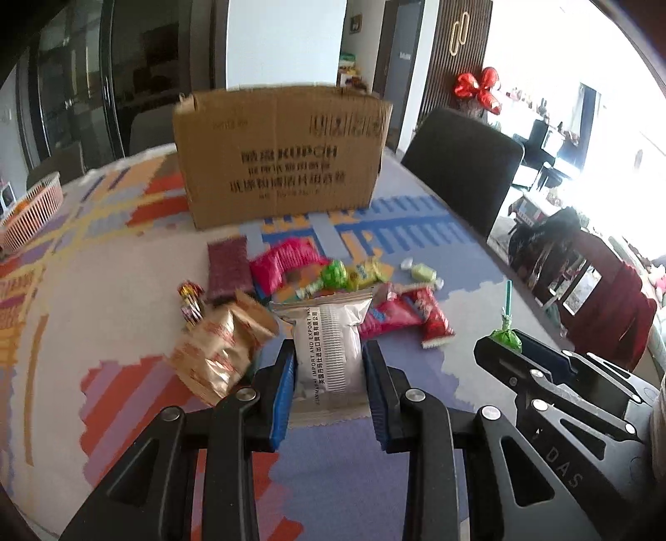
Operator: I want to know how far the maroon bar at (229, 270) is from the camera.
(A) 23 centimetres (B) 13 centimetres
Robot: (A) 23 centimetres
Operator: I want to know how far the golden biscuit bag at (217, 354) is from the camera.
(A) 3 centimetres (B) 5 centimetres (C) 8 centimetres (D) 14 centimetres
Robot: (D) 14 centimetres
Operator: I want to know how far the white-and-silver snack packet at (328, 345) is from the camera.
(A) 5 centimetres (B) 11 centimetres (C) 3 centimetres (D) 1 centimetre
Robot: (B) 11 centimetres
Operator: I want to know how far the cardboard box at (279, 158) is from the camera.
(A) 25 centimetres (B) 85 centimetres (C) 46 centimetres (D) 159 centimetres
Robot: (A) 25 centimetres
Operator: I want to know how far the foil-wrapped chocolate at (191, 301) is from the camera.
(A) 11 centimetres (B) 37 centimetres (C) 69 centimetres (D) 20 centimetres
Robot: (D) 20 centimetres
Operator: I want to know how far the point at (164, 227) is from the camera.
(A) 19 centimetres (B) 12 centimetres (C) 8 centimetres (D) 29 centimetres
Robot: (D) 29 centimetres
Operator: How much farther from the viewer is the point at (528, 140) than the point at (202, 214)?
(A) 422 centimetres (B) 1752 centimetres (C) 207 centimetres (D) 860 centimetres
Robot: (C) 207 centimetres
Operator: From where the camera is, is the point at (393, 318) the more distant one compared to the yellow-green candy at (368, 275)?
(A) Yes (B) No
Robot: (B) No
